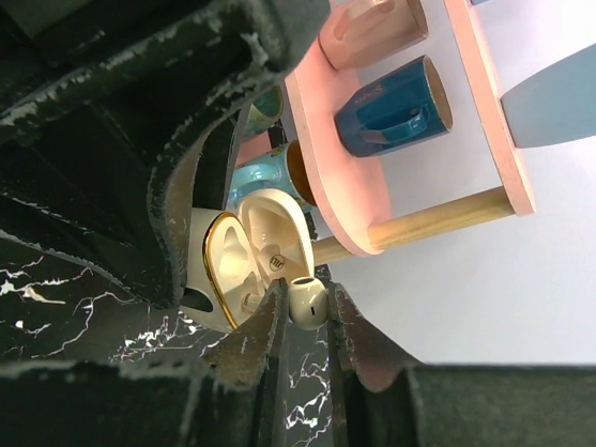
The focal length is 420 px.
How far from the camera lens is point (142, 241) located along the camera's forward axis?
0.111 meters

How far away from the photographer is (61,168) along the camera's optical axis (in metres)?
0.097

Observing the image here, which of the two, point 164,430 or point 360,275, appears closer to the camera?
point 164,430

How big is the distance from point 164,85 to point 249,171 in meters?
0.380

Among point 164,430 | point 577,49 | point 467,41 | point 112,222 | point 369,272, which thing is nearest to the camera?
point 164,430

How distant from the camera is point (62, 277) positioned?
37.5cm

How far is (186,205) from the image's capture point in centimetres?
10.2

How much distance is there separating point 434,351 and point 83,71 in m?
0.721

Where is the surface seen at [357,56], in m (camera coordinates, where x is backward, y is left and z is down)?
(-0.486, -0.070, -0.193)

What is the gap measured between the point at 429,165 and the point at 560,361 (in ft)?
1.147

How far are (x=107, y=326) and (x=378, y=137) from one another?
318 mm

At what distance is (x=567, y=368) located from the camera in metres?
0.032

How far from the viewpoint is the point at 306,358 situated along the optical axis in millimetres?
633

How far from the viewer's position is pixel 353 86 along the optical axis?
556 millimetres

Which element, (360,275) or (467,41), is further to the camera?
(360,275)

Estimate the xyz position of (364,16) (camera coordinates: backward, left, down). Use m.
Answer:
(-0.429, -0.068, -0.212)

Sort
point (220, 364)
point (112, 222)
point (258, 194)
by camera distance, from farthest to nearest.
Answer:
1. point (258, 194)
2. point (112, 222)
3. point (220, 364)

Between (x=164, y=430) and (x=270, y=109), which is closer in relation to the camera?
(x=164, y=430)

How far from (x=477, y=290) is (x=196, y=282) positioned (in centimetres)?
59.7

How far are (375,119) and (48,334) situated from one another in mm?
361

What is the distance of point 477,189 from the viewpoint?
618 millimetres

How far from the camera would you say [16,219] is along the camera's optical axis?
0.111 m

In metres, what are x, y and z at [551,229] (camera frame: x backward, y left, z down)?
(-0.573, -0.357, 0.008)
